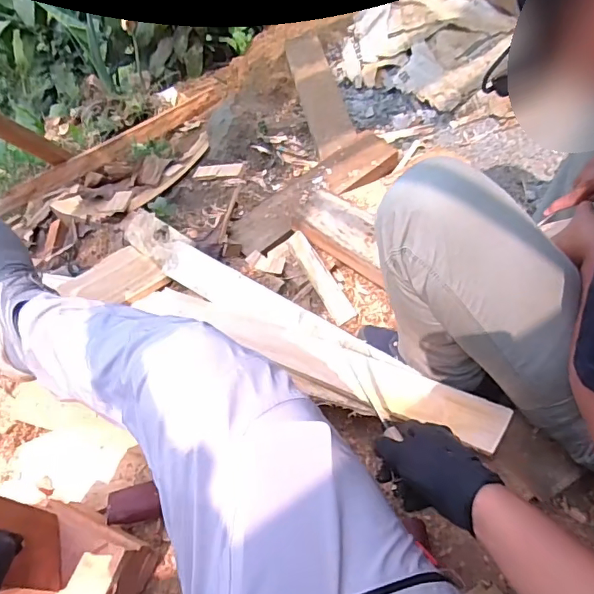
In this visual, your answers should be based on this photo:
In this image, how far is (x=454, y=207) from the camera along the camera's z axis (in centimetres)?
51.5

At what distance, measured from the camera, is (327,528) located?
0.41 metres

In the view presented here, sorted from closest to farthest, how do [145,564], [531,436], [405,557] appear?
[405,557] < [145,564] < [531,436]

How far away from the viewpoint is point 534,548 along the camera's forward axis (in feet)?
1.34

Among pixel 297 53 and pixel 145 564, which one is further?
pixel 297 53

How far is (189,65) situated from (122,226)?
1.21m

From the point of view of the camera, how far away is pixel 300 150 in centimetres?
145.2

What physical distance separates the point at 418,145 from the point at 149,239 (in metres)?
0.77

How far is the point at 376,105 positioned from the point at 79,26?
1.11 meters

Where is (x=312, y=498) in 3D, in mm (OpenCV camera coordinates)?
(14, 175, 422)

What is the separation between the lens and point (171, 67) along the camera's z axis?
2.29 m

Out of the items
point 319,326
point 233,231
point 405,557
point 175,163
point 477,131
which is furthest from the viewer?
point 175,163

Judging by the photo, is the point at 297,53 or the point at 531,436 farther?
the point at 297,53

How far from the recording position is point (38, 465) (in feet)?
2.67

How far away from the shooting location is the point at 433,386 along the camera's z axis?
0.74 metres

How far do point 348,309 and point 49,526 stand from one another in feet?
2.09

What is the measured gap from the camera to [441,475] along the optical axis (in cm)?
48.5

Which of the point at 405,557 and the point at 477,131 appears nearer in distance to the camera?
the point at 405,557

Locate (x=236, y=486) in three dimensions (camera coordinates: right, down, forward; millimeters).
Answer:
(-53, 168, 431)

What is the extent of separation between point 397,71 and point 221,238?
83.9cm

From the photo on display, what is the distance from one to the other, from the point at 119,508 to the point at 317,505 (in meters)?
0.42

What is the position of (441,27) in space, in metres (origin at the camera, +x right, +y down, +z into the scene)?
(0.440, -0.822, 1.483)

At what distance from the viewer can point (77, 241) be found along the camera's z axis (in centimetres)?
132.4
